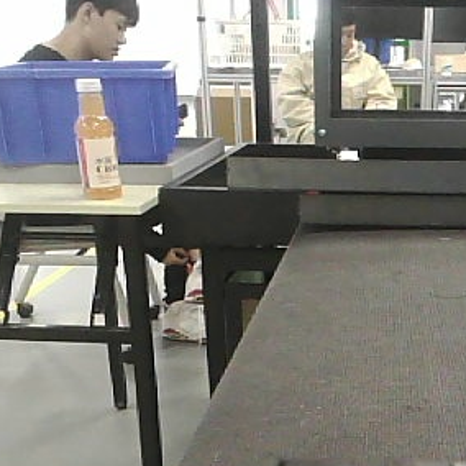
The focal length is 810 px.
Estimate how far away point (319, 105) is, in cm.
161.6
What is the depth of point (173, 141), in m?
1.491
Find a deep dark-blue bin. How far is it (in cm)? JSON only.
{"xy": [74, 109], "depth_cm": 139.0}
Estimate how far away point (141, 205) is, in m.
1.290
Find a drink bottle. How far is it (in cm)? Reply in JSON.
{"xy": [94, 141], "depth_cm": 128.8}
